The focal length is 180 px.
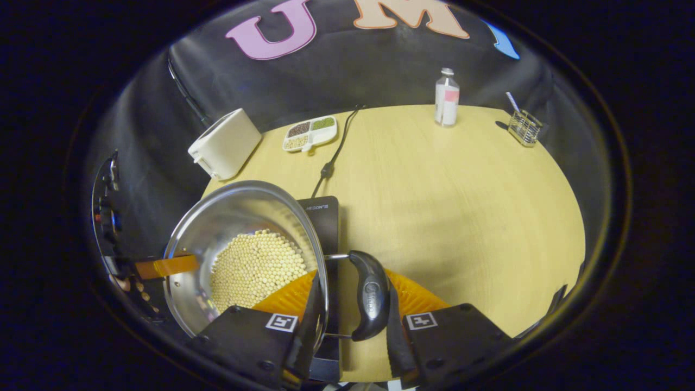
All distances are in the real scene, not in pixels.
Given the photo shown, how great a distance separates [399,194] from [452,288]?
207 millimetres

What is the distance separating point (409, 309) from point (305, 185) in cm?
33.9

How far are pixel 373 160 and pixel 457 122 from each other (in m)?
0.32

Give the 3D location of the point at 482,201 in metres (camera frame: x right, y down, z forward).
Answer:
(0.252, 0.004, 0.257)

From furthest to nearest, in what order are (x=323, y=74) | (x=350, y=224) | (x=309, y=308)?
1. (x=323, y=74)
2. (x=350, y=224)
3. (x=309, y=308)

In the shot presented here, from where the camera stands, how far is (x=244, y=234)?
22.6cm

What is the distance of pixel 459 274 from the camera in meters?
0.20

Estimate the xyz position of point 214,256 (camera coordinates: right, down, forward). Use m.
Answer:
(-0.215, 0.103, 0.210)

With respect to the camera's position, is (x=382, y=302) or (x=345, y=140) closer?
(x=382, y=302)

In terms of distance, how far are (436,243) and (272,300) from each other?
24.5 cm

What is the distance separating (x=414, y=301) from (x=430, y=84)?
658 millimetres

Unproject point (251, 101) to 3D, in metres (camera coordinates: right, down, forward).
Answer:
(-0.357, -0.415, 0.479)

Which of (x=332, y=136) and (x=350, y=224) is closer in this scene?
(x=350, y=224)

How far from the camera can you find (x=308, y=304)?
0.278 feet

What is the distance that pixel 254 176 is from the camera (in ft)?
1.43

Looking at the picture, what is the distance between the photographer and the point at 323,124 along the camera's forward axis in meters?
0.49

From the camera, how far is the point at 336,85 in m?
0.46

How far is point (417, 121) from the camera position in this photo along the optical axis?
437 mm

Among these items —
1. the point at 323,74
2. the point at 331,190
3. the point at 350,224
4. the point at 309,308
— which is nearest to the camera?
the point at 309,308

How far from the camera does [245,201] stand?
20.1 centimetres

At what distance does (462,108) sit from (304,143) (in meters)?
0.56

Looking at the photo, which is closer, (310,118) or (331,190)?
(331,190)

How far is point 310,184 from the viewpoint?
37.2cm
